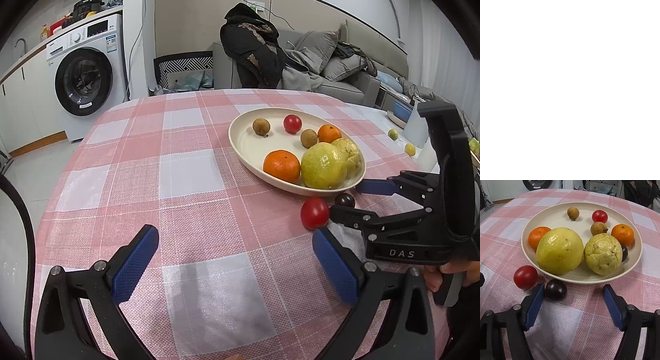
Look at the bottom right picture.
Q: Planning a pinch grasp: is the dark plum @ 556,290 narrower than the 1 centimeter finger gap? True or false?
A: false
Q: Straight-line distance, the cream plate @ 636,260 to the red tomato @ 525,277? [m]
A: It comes to 0.14 meters.
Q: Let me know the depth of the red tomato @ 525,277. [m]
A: It's 0.11 meters away.
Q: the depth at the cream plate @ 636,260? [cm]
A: The cream plate @ 636,260 sits about 12 centimeters away.
